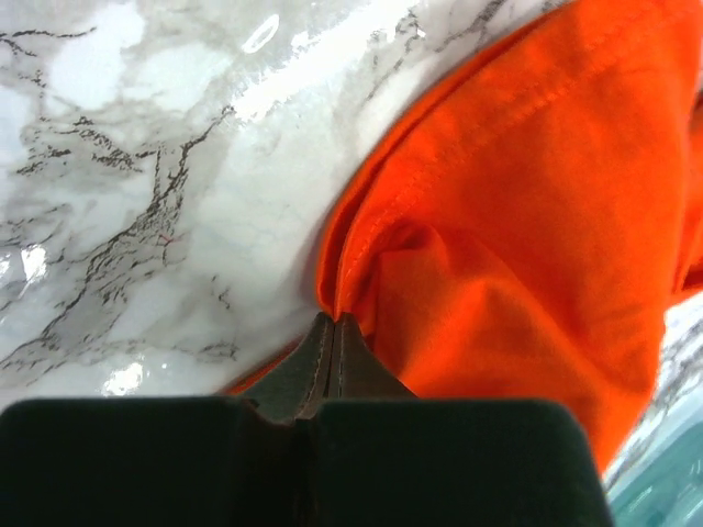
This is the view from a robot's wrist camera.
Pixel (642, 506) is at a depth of 412 millimeters.
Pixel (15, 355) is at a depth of 121 millimeters.
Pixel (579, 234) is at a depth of 131 millimeters.
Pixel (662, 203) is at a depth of 127 millimeters.
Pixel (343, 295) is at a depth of 151 millimeters.
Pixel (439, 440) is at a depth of 32 millimeters.
